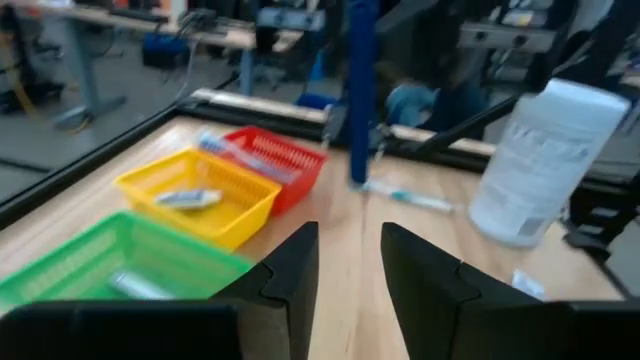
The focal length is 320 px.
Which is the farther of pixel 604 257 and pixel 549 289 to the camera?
pixel 604 257

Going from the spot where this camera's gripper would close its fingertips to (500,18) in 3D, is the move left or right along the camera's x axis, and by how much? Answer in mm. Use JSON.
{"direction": "right", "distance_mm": 90}

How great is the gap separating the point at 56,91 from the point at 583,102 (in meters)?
3.38

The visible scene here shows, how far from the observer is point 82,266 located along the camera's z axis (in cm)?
28.3

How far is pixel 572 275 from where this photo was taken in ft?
1.39

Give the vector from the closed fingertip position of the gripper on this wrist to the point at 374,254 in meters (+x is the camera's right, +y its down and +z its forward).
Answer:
(0.054, 0.069, 0.290)

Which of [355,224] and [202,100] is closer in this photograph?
[355,224]

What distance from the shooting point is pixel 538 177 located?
40.1cm

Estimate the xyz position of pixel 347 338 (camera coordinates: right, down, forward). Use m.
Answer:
(0.023, 0.144, 0.298)

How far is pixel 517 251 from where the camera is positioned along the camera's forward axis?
0.45 meters

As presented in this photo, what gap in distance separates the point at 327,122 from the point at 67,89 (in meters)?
3.01

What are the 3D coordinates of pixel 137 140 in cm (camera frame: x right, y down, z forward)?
(-31.4, -7.2, 54.5)

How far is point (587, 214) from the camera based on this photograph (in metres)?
0.65

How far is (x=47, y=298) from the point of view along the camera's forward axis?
259 millimetres

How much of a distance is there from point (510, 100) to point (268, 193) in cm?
44.0

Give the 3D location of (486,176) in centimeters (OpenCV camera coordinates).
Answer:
(23.7, -0.9, 46.7)

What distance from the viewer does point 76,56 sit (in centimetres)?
228.3

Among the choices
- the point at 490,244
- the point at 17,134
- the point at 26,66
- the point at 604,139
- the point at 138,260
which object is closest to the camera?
the point at 138,260

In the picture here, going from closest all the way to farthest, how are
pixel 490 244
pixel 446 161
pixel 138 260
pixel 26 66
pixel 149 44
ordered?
pixel 138 260
pixel 490 244
pixel 446 161
pixel 26 66
pixel 149 44

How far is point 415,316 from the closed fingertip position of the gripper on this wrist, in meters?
0.04

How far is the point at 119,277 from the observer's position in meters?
0.29

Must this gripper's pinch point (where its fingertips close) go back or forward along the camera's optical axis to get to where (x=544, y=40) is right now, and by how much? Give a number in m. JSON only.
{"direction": "forward", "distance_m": 0.063}

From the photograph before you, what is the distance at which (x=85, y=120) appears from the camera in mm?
2384

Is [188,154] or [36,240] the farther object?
[188,154]

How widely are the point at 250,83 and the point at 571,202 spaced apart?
2294 millimetres

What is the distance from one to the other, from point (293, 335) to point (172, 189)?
0.40 metres

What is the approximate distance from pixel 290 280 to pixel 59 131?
2794 millimetres
